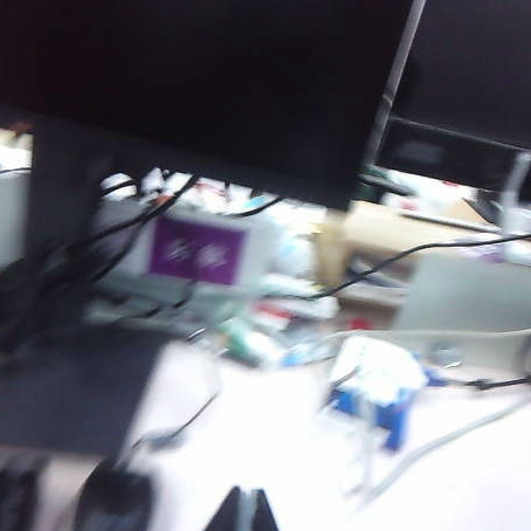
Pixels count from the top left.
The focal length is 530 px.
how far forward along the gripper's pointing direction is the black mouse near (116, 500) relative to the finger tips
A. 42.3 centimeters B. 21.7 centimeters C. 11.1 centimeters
B.

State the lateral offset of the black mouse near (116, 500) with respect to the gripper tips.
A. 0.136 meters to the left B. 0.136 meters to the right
A.

